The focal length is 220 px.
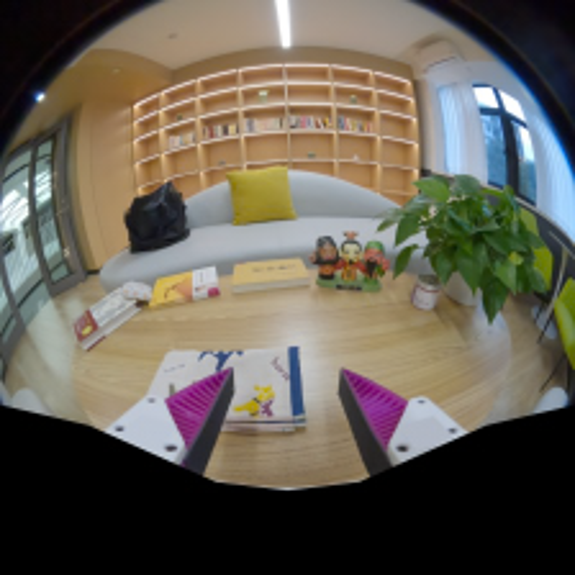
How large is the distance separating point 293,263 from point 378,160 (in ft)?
8.435

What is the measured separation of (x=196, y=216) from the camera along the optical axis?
4.601ft

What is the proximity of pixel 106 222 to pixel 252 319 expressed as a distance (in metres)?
2.667

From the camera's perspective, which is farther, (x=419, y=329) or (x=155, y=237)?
(x=155, y=237)

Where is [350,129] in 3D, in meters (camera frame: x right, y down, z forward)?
(0.800, -2.010, 2.269)

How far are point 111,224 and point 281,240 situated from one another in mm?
2380

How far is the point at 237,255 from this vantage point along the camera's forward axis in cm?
97.3

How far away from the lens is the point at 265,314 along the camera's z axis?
1.635 feet

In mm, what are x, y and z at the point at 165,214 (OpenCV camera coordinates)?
(-655, -388, 1031)

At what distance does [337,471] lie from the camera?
0.674 ft

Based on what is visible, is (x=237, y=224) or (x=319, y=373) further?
(x=237, y=224)

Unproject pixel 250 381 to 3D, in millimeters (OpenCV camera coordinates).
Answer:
(-57, 143, 317)

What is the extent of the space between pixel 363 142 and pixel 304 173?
1683mm

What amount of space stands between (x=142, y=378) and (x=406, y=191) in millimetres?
3477

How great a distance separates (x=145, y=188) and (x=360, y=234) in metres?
3.037

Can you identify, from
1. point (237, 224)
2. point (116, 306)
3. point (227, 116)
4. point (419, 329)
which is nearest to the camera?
point (419, 329)

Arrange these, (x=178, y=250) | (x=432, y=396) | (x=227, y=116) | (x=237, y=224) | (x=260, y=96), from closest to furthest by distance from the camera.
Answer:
1. (x=432, y=396)
2. (x=178, y=250)
3. (x=237, y=224)
4. (x=260, y=96)
5. (x=227, y=116)

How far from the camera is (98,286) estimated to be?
5.256 feet

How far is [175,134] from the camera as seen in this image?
2.250 m

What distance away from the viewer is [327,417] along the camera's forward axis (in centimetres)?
28.2

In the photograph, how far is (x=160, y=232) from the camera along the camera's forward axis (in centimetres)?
105.4

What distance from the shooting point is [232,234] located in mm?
1197
